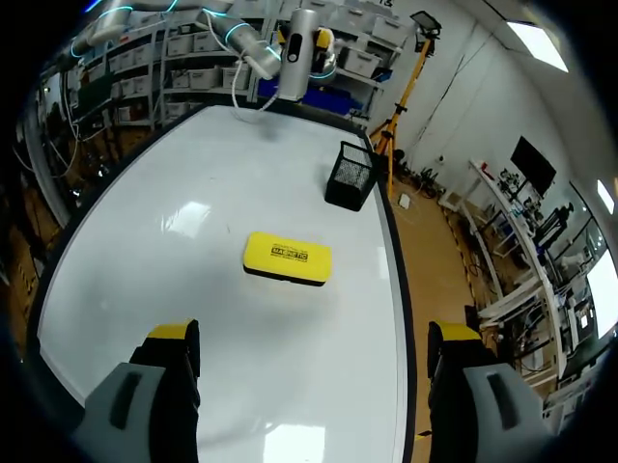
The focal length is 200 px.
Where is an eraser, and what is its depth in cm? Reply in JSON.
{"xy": [287, 258], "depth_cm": 25.4}
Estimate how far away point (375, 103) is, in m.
1.678
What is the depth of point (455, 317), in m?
1.222
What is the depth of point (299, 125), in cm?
59.1
